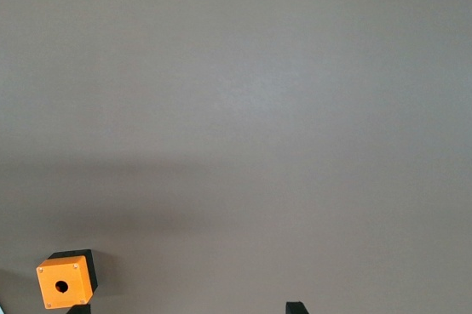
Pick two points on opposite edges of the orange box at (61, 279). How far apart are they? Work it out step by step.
Real size ≈ 8.1 cm
Edges: (39, 282), (89, 276)
Apparent size = sqrt((89 - 39)^2 + (282 - 276)^2) = 50 px
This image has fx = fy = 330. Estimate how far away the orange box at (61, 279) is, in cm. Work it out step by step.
Depth = focal length * real size / apparent size = 330 * 8.1 / 50 = 53.5 cm
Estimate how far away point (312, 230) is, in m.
0.604
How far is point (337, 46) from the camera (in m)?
0.539
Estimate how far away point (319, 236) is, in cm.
60.7
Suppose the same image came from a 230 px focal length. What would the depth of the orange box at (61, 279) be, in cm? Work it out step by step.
Depth = focal length * real size / apparent size = 230 * 8.1 / 50 = 37.3 cm
